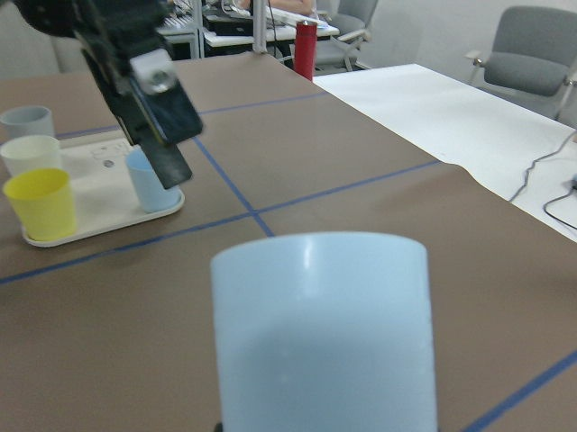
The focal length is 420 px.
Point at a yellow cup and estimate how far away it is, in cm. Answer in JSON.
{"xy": [39, 193], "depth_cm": 56.7}
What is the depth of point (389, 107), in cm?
129.3
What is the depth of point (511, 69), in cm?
235.8
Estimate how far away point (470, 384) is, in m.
0.42
